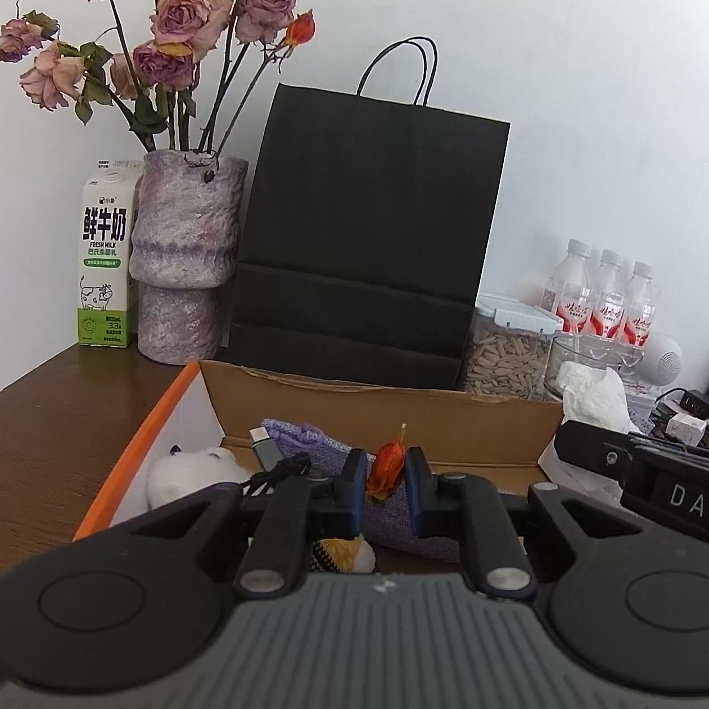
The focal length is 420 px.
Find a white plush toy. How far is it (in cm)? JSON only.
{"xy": [193, 473], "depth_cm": 18.1}
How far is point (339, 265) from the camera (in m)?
0.43
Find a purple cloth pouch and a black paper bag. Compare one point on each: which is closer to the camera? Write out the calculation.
Purple cloth pouch: at (306, 442), depth: about 20.1 cm
Black paper bag: at (367, 248), depth: about 42.4 cm
Comparison: 20.1 < 42.4
Closer to the camera: purple cloth pouch
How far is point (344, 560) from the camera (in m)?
0.17
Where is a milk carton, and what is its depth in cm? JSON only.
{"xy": [106, 254], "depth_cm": 41.4}
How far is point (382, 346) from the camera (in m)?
0.45
